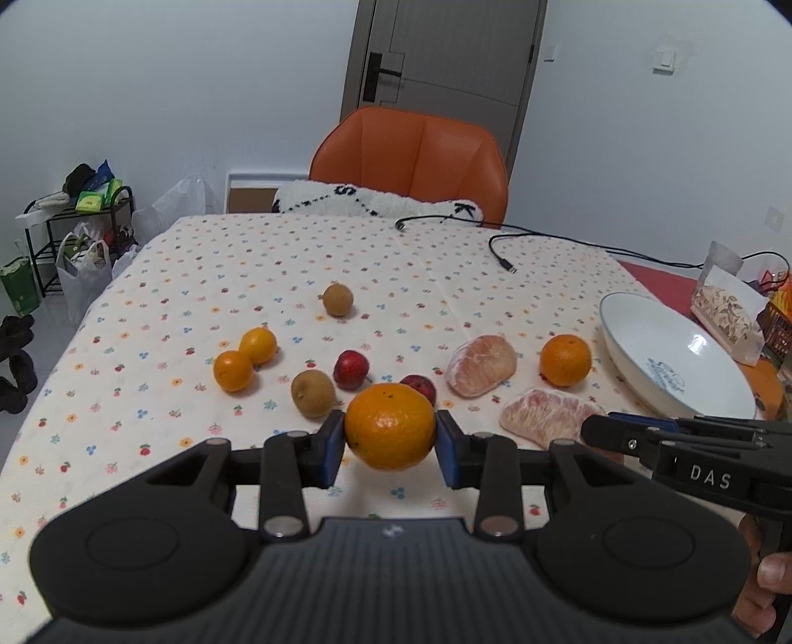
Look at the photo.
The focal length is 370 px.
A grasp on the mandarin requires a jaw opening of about 3.4 cm.
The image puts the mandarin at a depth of 13.0 cm.
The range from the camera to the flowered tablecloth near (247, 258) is 36.0 cm.
